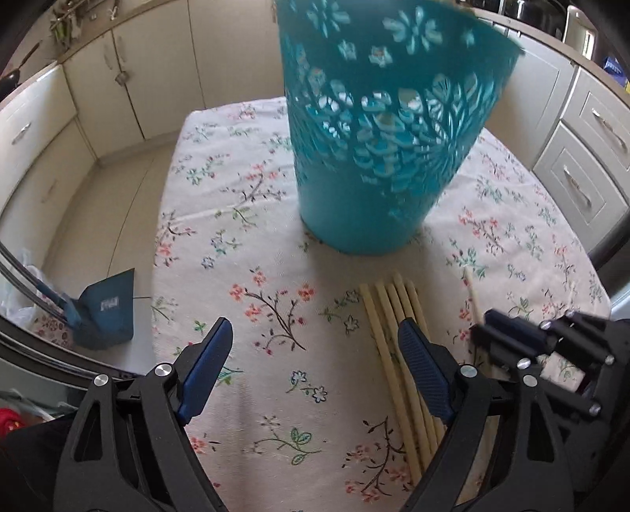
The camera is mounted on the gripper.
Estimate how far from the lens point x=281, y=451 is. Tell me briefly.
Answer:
In camera coordinates, point x=281, y=451 has a depth of 9.8 centimeters.
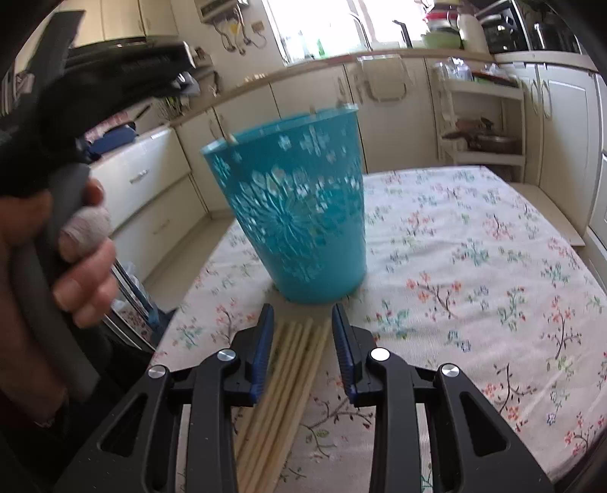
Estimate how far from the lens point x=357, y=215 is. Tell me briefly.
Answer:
In camera coordinates, point x=357, y=215 has a depth of 18.0 centimeters.
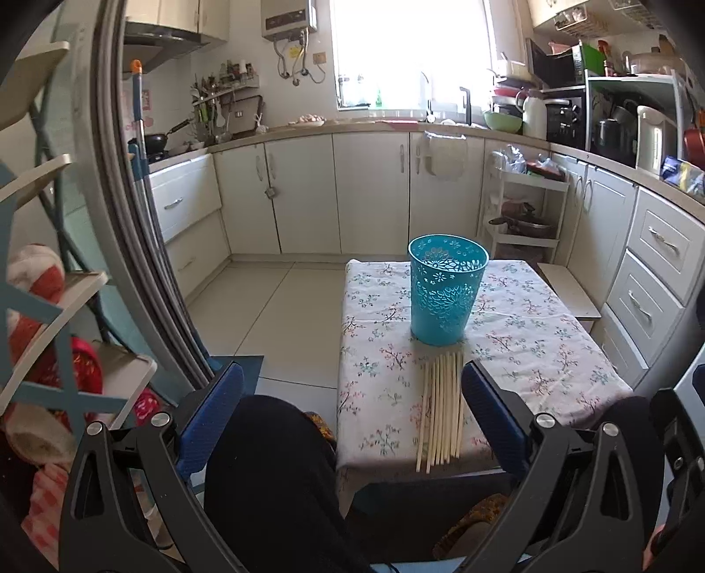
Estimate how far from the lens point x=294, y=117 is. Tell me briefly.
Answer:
In camera coordinates, point x=294, y=117 has a depth of 157.1 centimeters.
